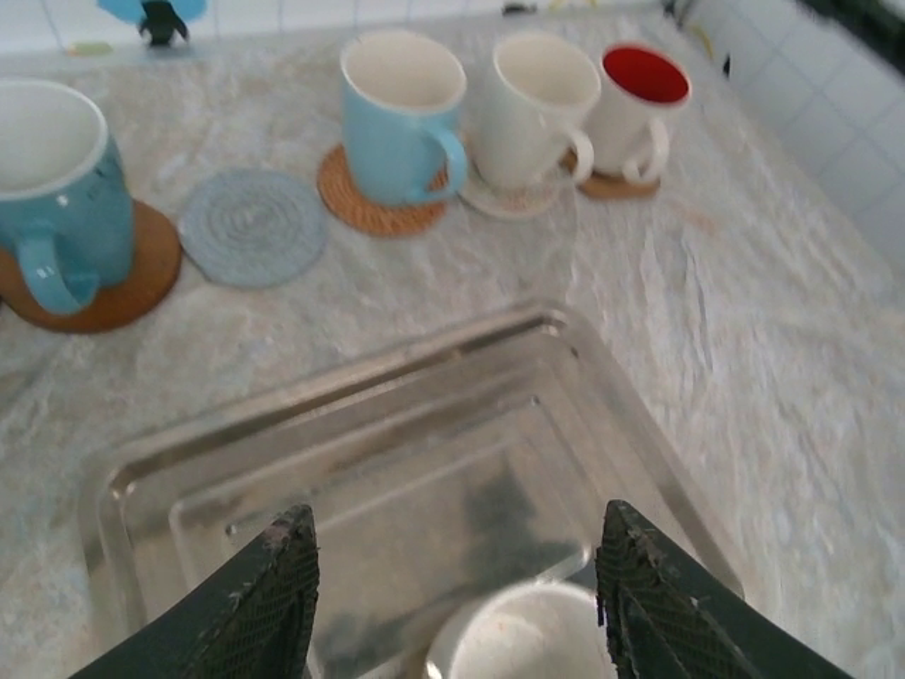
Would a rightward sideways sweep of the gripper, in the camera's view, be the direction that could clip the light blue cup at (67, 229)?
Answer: no
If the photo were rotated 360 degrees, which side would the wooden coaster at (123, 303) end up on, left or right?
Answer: left
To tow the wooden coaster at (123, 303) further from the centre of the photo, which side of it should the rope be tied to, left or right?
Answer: left
